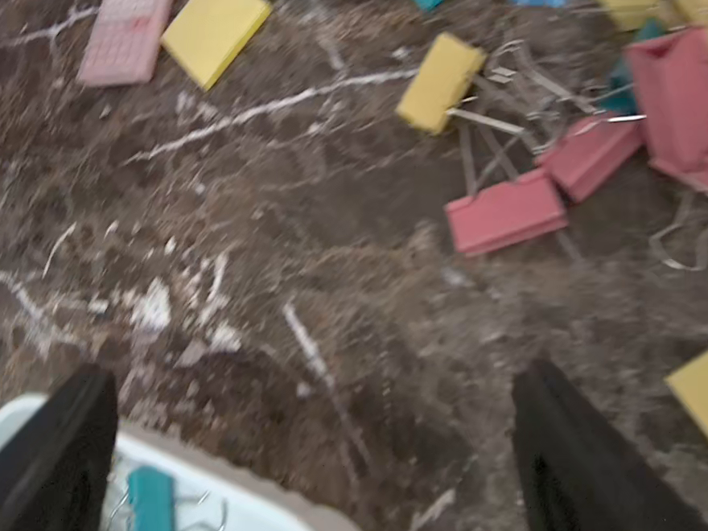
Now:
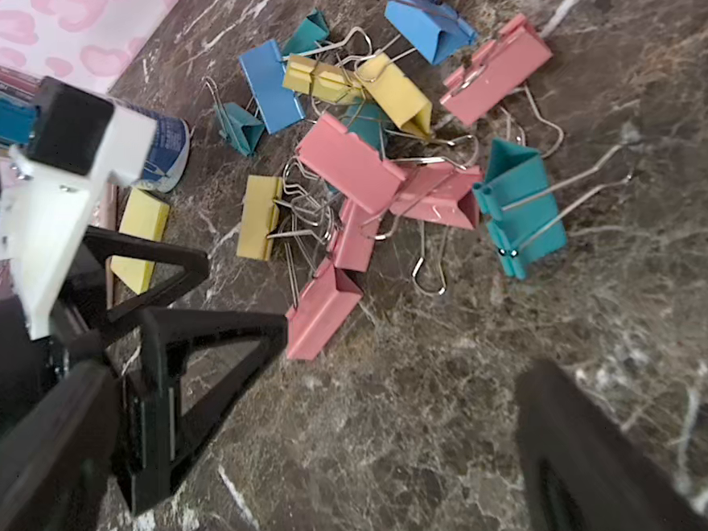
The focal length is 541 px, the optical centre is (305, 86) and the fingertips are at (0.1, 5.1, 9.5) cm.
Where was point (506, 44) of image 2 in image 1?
out of view
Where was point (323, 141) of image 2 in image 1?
[683, 65]
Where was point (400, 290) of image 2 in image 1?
[627, 243]
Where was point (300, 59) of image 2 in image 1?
out of view
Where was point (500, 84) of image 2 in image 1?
out of view
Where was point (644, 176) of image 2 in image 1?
out of view
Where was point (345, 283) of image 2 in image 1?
[560, 206]
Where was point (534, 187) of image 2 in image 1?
out of view
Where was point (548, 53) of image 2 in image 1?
out of view
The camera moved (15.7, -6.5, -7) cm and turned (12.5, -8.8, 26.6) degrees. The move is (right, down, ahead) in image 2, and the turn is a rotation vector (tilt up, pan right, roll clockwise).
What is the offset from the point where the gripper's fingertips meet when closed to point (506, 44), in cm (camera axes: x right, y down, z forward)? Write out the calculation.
In image 1: out of view, so can't triangulate
Estimated depth ≈ 25.0 cm
Right of the camera = (x - centre x) · depth / focal length = (506 - 305) · 25.0 / 541 = 9.3 cm
Down from the camera = (y - centre y) · depth / focal length = (44 - 86) · 25.0 / 541 = -1.9 cm
From the fingertips = (right, down, depth) - fingertips = (9.3, -1.9, 25.0) - (0.1, 5.1, 9.5) = (9.2, -7.0, 15.5) cm
Between the fingers? no
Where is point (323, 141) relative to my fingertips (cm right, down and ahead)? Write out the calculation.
In image 1: (683, 65)
Lens distortion: small
Without the rotation = (683, 65) rotated by (-12.5, 8.8, -26.6) degrees = (780, -22)
Parallax in x = 780 - 323 = 457 px
Pixels from centre = 780 - 305 = 475 px
Depth = (focal length · move right - pixels from centre · move ahead) / parallax = (541 · 15.7 - 475 · (-7)) / 457 = (8493.7 - (-3325)) / 457 = 11818.7 / 457 = 25.9 cm
Right of the camera ≈ 0.9 cm
Down from the camera ≈ 2.4 cm
From the fingertips = (right, down, depth) - fingertips = (0.9, 2.4, 25.9) - (0.1, 5.1, 9.5) = (0.8, -2.7, 16.4) cm
Between the fingers? no
